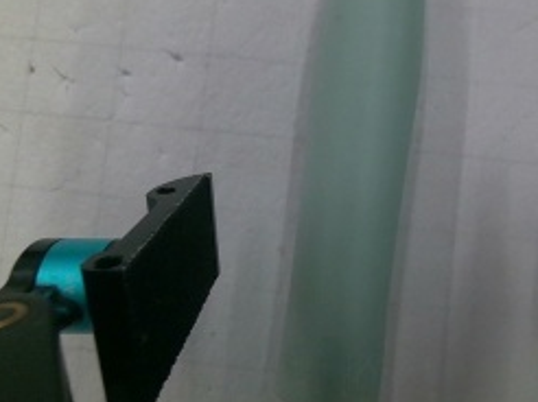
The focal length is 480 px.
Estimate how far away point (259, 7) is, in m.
0.127
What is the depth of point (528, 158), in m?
0.124
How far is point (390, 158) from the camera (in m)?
0.104
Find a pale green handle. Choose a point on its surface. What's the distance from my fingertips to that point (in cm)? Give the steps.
Where the fingertips would meet: at (377, 212), depth ≈ 11.4 cm
Pale green handle: at (364, 79), depth ≈ 10.3 cm
Forward = object depth - fingertip depth = 10.3 - 11.4 = -1.1 cm
Right of the fingertips ≈ -0.4 cm
Down from the fingertips ≈ -3.0 cm
Straight-line distance = sqrt(forward^2 + right^2 + down^2) = sqrt((-1.1)^2 + (-0.4)^2 + (-3.0)^2) = 3.2 cm
